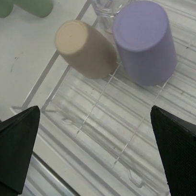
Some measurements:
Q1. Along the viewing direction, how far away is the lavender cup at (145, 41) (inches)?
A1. The lavender cup at (145, 41) appears at a camera distance of 7.8 inches.

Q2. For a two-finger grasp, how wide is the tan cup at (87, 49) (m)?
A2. To fit around the tan cup at (87, 49), the fingers should spread 0.065 metres.

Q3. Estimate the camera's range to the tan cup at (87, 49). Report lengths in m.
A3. The estimated depth of the tan cup at (87, 49) from the camera is 0.258 metres.

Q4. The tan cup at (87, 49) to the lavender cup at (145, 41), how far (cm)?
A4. Between the tan cup at (87, 49) and the lavender cup at (145, 41), the distance is 8.6 centimetres.

